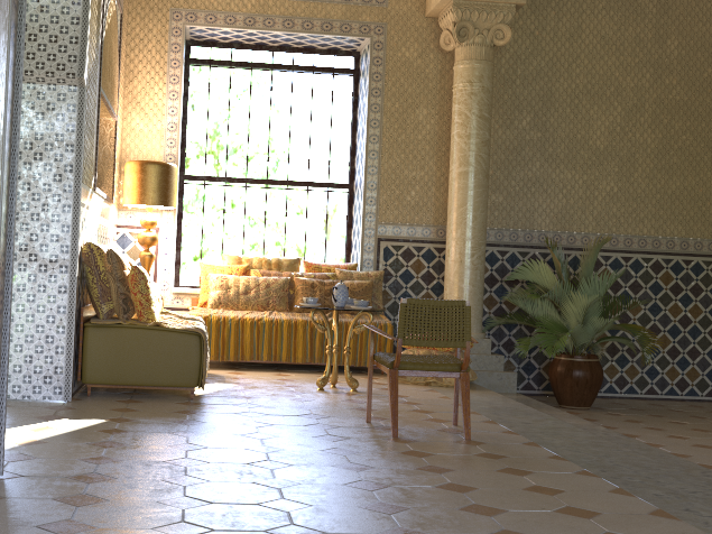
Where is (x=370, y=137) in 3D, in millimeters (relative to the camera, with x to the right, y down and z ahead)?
(215, -1966, 15113)

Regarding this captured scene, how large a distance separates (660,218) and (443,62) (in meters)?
4.19

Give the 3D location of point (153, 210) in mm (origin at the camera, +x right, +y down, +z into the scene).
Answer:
(-3019, -842, 14597)

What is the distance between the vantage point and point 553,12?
51.1ft

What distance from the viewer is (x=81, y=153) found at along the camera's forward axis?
956 centimetres

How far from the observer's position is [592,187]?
15.7 metres

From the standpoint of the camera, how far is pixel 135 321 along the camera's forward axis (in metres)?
10.2

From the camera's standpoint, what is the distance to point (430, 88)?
15.3m

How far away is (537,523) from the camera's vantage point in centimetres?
585

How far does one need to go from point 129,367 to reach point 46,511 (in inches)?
183

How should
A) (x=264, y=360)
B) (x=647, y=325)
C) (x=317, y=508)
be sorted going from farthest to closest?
(x=647, y=325)
(x=264, y=360)
(x=317, y=508)

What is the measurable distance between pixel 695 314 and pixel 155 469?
1143cm

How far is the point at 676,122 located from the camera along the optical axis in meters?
15.9

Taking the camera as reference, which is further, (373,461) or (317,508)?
(373,461)

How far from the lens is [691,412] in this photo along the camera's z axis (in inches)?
574

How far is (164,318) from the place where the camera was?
11.1 metres

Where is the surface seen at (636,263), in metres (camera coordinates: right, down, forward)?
(4.35, -0.06, 15.80)

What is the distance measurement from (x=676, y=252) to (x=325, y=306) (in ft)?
22.3

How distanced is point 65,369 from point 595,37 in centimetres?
1007

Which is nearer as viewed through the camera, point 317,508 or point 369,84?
point 317,508

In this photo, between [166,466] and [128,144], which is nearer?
[166,466]

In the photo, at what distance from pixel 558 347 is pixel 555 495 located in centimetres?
657

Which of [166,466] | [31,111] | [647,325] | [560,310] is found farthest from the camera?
[647,325]
